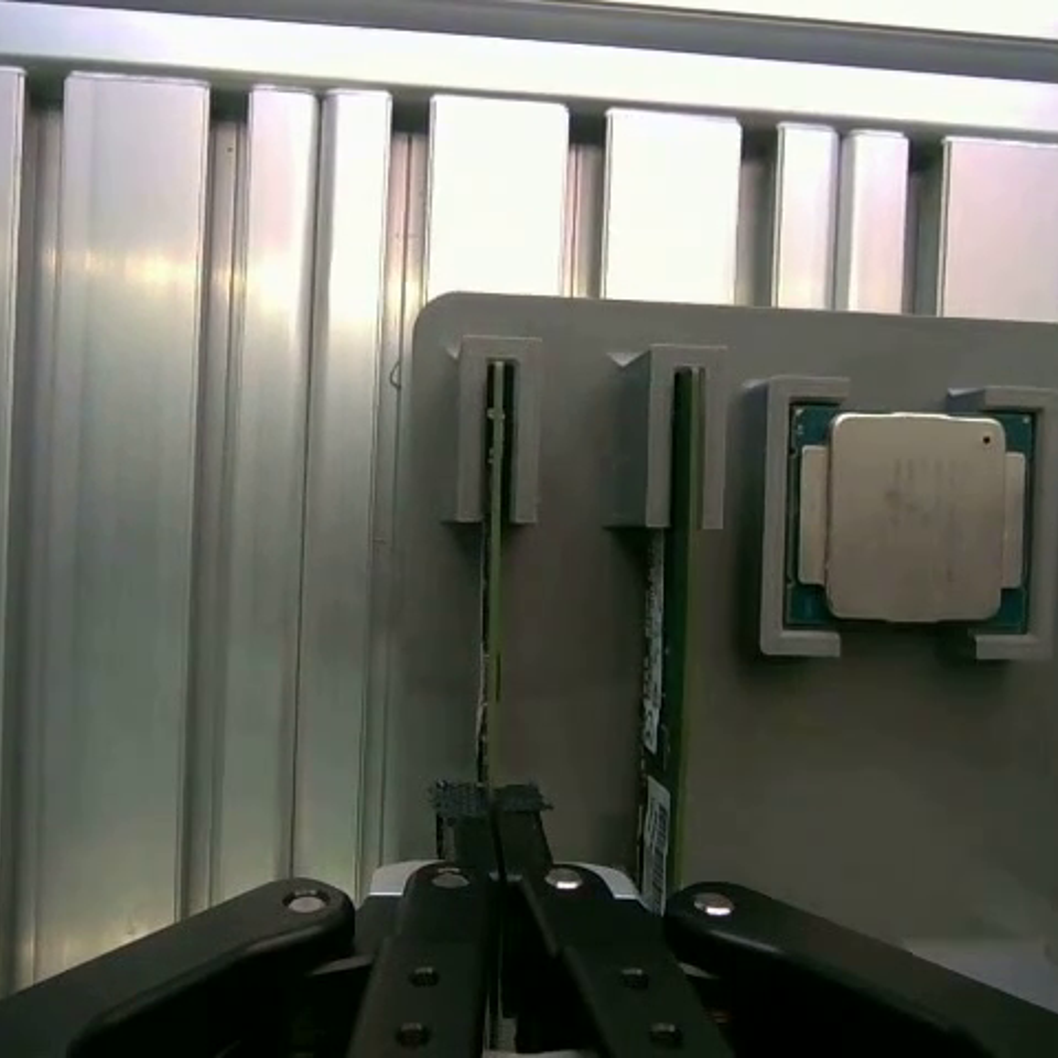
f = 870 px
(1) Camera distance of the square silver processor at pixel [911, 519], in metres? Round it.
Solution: 0.18 metres.
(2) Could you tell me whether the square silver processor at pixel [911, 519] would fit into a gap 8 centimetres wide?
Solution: Yes.
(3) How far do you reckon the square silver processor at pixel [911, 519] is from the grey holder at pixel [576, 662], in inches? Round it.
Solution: 3 inches.
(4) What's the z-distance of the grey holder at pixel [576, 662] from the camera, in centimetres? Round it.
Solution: 19 centimetres.
